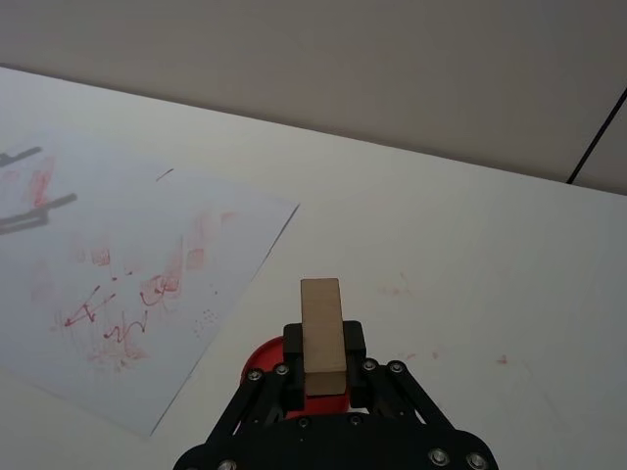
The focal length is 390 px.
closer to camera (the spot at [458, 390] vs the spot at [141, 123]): the spot at [458, 390]
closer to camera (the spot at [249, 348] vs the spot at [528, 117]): the spot at [249, 348]
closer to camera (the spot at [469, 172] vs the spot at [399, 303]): the spot at [399, 303]
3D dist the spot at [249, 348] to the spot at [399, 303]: 4.3 in
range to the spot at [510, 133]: 15.1 in
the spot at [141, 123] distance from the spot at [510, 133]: 14.5 in
